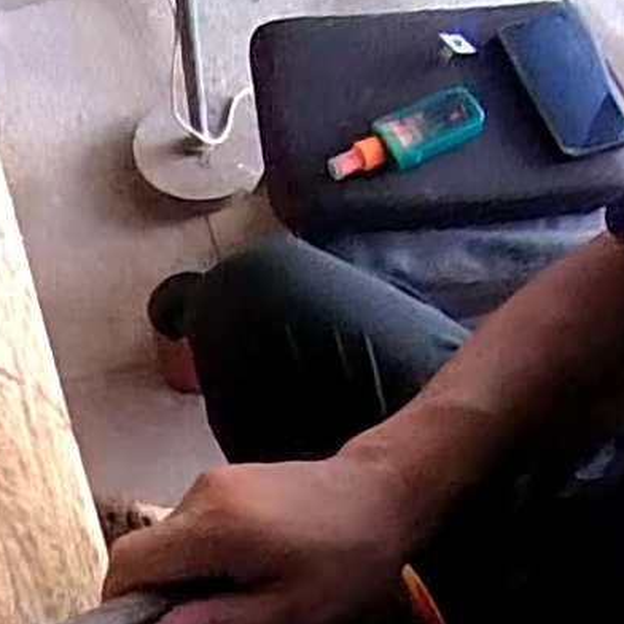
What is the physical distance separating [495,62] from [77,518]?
2.031 feet

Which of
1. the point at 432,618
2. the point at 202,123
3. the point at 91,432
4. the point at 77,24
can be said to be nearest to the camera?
the point at 432,618

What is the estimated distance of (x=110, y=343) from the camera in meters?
1.043

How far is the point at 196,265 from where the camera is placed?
3.663ft

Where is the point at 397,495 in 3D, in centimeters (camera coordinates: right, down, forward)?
(3.6, 7.8, 38.5)

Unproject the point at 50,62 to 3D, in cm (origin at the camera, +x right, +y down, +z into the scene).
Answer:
(-34.9, -33.2, 122.5)

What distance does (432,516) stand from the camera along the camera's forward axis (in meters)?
0.398

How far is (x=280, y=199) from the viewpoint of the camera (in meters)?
0.853

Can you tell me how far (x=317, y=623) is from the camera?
360 millimetres

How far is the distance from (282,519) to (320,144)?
589 millimetres

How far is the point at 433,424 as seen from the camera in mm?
410

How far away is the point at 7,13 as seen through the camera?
1.240m

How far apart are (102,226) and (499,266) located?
1.678 ft

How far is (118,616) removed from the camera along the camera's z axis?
33.4cm

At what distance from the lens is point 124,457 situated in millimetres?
991

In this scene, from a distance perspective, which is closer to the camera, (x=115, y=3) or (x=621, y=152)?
(x=621, y=152)

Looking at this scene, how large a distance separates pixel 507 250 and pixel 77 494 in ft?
1.611

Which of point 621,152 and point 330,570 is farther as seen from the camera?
point 621,152

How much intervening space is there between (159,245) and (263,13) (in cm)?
39.5

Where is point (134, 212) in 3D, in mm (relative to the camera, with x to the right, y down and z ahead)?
(-220, -123, 1130)

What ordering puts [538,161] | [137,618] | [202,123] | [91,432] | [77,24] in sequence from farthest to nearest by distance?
[77,24] > [202,123] > [91,432] > [538,161] > [137,618]

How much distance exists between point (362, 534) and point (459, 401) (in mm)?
84
